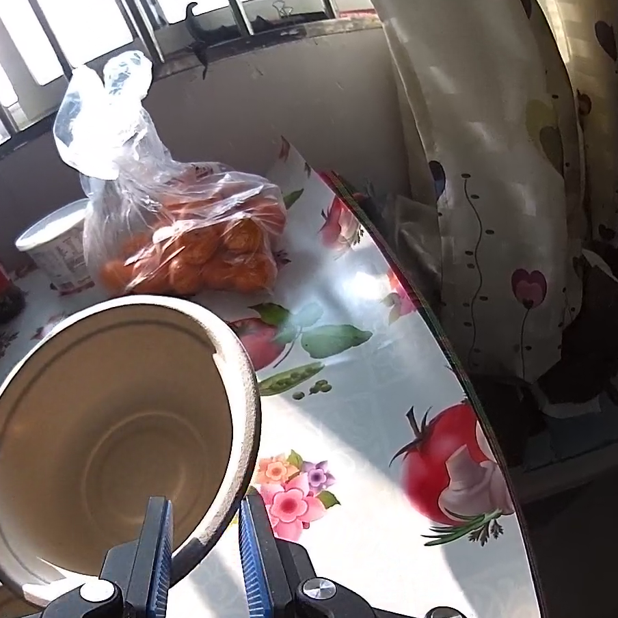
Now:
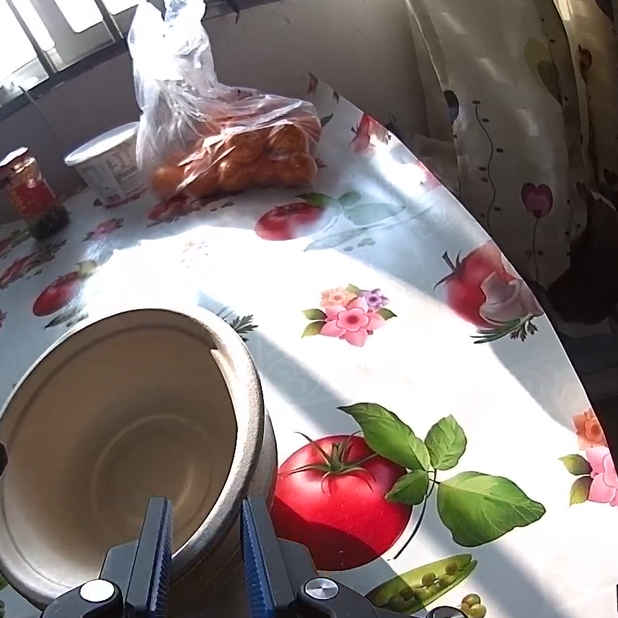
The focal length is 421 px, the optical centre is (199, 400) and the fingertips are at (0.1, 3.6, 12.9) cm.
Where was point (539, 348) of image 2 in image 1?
[500, 556]
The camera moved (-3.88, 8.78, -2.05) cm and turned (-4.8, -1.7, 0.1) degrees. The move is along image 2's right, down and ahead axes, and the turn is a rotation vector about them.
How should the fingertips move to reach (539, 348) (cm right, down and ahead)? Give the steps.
In image 1: (500, 556)
Lens distortion: too large to triangulate
Estimated depth ~ 17.0 cm
Right of the camera ~ 18.3 cm
Down from the camera ~ -2.8 cm
Offset = (right, down, depth) - fingertips = (18.3, -2.8, 17.0) - (0.1, 3.6, 12.9) = (18.2, -6.4, 4.1) cm
Between the fingers? no
